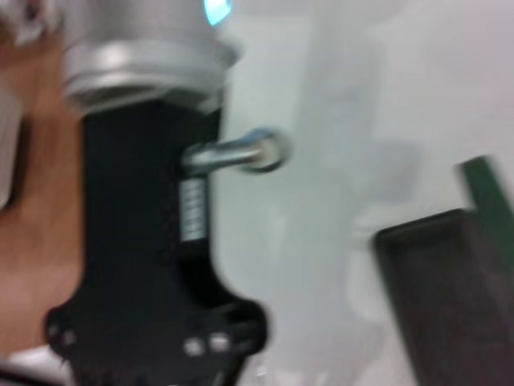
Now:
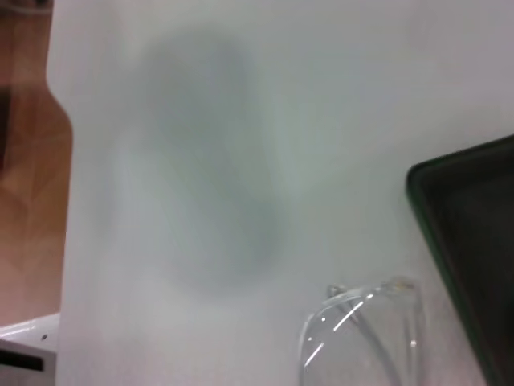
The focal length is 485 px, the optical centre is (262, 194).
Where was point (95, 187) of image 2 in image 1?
hidden
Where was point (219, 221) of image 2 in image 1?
[232, 268]
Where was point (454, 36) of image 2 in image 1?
[416, 125]
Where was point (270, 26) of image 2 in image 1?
[273, 110]
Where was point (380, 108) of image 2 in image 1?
[357, 180]
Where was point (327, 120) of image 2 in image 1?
[316, 189]
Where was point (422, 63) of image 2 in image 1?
[390, 146]
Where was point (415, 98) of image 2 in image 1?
[384, 174]
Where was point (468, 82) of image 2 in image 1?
[425, 162]
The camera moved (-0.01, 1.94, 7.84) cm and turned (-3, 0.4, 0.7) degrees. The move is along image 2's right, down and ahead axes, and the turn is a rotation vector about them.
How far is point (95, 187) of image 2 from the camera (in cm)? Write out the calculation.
Same point in image 1: hidden, so can't triangulate
Depth ≈ 28.8 cm
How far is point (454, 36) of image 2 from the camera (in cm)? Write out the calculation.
Same point in image 1: (416, 125)
Lens distortion: small
Without the rotation = (416, 125) rotated by (3, -0.4, -0.7) degrees = (413, 97)
Shift in y = 97 - 36 = 61 px
Pixels from centre = 97 - 194 = -97 px
Depth = (focal length * move down - pixels from centre * move ahead) / shift = (485 * 1.94 - (-97) * 7.84) / 61 = (940.9 - (-760.48)) / 61 = 1701.38 / 61 = 27.9 cm
